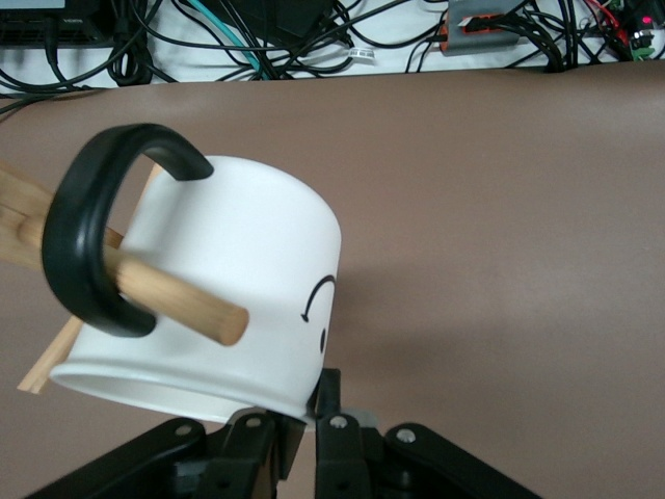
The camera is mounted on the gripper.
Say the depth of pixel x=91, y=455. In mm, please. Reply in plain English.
About 389 millimeters from the camera.
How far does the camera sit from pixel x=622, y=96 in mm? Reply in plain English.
It's about 498 millimeters away.
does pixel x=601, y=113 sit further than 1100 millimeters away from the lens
no
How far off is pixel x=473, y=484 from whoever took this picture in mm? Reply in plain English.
91 millimeters, roughly.
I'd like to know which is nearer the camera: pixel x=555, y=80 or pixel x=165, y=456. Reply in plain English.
Pixel x=165, y=456 is nearer the lens.
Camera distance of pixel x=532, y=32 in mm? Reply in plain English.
Somewhere near 435 millimeters.
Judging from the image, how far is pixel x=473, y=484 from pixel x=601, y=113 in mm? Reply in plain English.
547 millimeters or so.
